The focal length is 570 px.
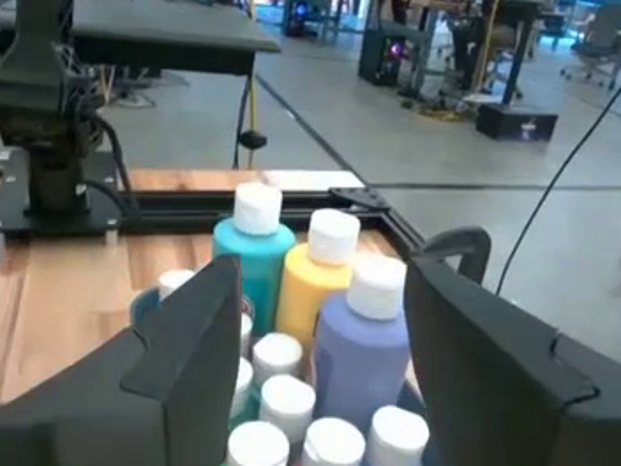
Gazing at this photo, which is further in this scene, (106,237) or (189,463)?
(106,237)

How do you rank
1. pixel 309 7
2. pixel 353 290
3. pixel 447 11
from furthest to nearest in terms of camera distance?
pixel 309 7, pixel 447 11, pixel 353 290

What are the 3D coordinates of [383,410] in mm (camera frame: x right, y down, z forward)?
(35, 86, 281)

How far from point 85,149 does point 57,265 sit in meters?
0.117

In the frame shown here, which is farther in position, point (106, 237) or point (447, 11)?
point (447, 11)

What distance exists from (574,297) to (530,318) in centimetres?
254.2

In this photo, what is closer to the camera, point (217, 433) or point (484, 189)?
point (217, 433)

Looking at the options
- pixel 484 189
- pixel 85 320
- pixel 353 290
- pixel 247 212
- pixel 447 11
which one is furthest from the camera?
pixel 447 11

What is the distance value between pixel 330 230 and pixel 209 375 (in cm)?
23.3

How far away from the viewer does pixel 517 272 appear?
8.217 feet

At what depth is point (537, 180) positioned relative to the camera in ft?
11.868

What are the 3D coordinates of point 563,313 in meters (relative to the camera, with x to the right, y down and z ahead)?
(0.975, 0.309, 2.262)

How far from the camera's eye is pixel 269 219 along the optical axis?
1.091ft

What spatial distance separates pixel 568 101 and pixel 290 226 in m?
5.283

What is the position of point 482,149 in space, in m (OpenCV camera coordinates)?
(1.189, -0.584, 4.020)

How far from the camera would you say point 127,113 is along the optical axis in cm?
353.8

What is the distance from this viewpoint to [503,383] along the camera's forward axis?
0.070 meters

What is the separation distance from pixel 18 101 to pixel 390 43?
4.973m

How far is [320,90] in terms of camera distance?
488.3 centimetres

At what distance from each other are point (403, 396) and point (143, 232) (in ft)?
1.191

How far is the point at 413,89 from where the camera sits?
190.62 inches

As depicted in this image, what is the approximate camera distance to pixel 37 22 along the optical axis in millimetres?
480

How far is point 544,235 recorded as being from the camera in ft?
9.520
